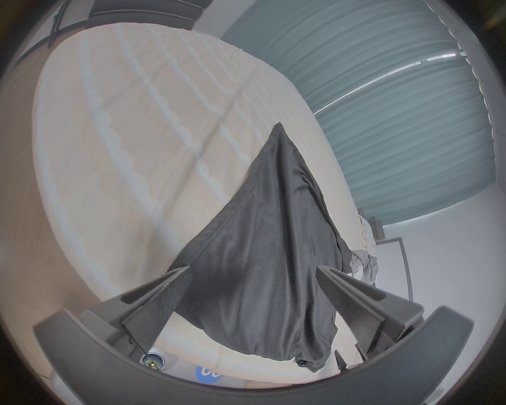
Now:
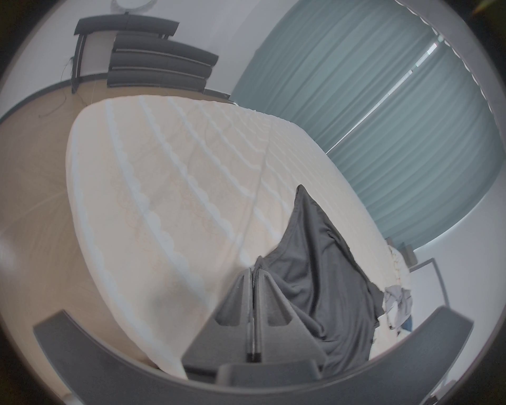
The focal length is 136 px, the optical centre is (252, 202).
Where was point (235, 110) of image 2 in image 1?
[218, 43]
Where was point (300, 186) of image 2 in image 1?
[278, 124]
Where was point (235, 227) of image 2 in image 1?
[195, 136]
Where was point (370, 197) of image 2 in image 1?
[348, 166]
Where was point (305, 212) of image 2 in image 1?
[279, 148]
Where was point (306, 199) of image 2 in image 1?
[282, 137]
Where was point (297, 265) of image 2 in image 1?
[264, 193]
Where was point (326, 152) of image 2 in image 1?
[312, 112]
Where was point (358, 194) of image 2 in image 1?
[337, 160]
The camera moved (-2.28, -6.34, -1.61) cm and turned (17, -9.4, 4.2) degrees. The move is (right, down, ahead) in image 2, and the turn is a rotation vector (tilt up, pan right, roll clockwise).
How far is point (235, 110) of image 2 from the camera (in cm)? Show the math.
Same point in image 1: (218, 43)
Lens distortion: too large to triangulate
Estimated depth ≈ 43.6 cm
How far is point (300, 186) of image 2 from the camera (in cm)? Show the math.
Same point in image 1: (278, 124)
Lens distortion: too large to triangulate
Estimated depth ≈ 36.8 cm
